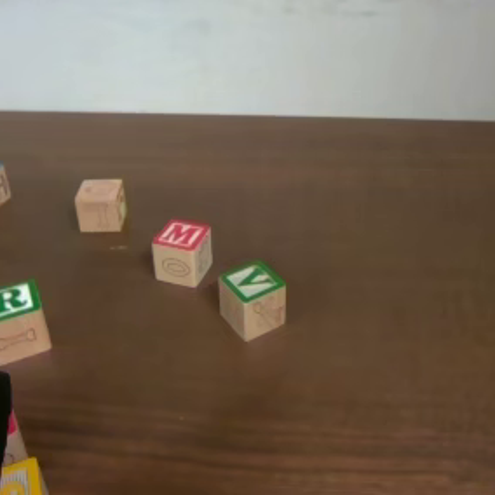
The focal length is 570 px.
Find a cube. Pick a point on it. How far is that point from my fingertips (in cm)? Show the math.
Where the fingertips would meet: pixel (269, 387), depth ~ 9.5 cm
Cube: pixel (250, 286), depth ~ 33.1 cm
Forward = object depth - fingertip depth = 33.1 - 9.5 = 23.6 cm
Right of the fingertips ~ -1.2 cm
Down from the fingertips ~ 2.7 cm
Distance = sqrt(forward**2 + right**2 + down**2) = sqrt(23.6**2 + (-1.2)**2 + 2.7**2) = 23.8 cm
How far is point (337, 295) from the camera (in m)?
0.372
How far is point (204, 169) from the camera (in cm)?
51.8
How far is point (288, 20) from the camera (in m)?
0.578
